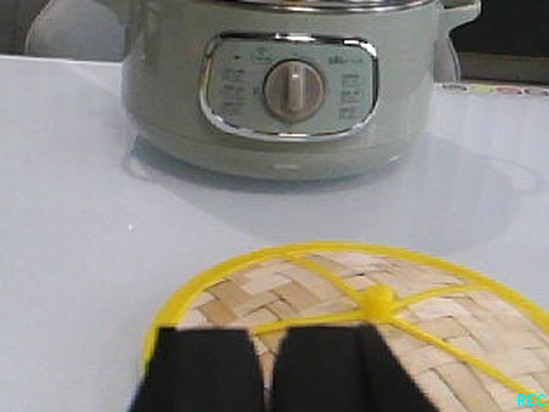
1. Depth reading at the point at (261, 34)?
~0.558 meters
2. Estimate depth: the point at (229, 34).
~0.562 meters
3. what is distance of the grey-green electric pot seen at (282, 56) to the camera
~0.559 meters
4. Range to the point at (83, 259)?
~0.522 meters
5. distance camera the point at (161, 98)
~0.606 meters
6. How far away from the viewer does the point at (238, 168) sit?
~0.602 meters
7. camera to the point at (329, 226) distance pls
~0.584 meters
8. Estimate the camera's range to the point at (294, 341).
~0.118 meters
